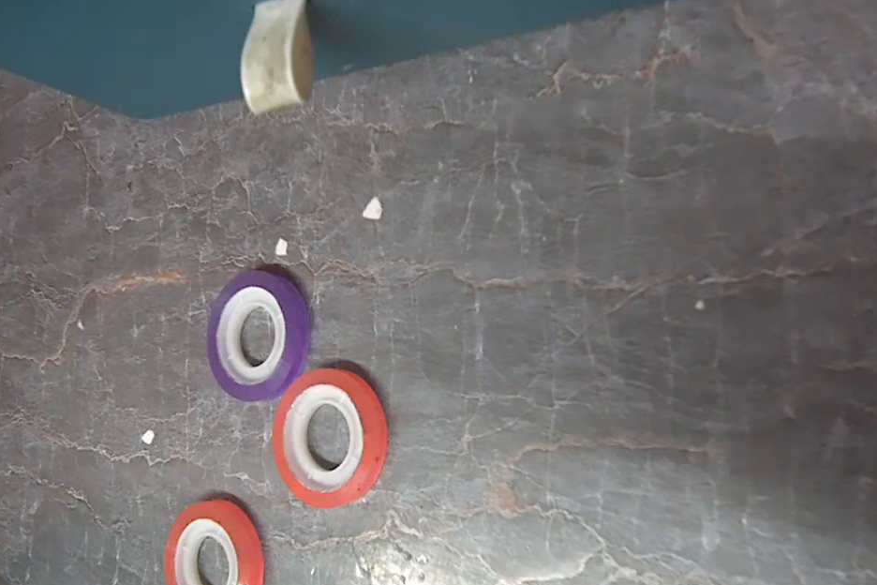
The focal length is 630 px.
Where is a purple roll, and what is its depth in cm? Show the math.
Position in the image: (269, 293)
Endpoints: (259, 271), (259, 399)
Apparent span = 399 - 271 = 128 px
Physical span ≈ 5.2 cm
Distance from the camera = focal length · physical span / apparent span = 630 · 5.2 / 128 = 25.6 cm
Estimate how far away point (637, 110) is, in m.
0.206
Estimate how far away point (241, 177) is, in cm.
29.2
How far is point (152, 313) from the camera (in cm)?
31.8
